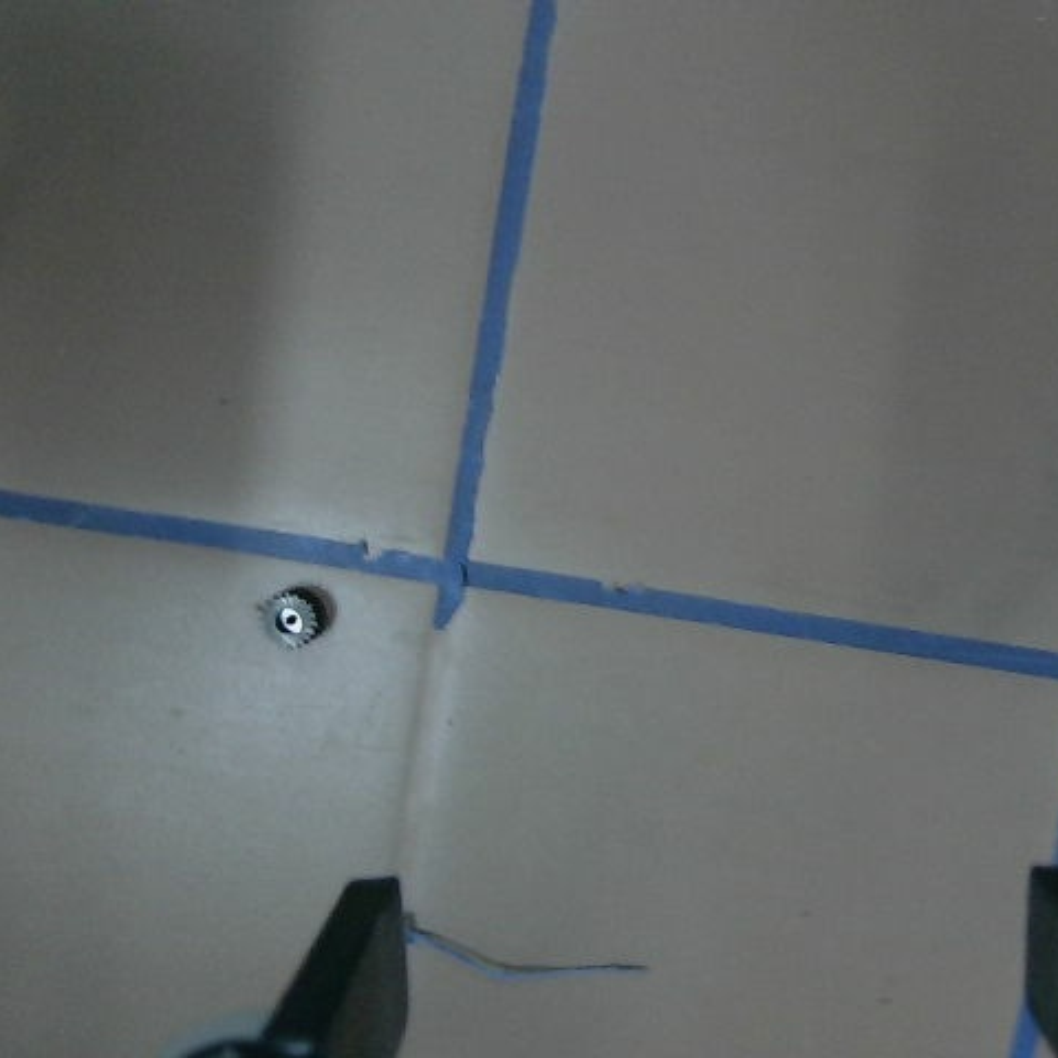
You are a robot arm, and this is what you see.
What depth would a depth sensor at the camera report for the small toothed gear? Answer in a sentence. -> That's 381 mm.
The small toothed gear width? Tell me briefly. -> roughly 24 mm
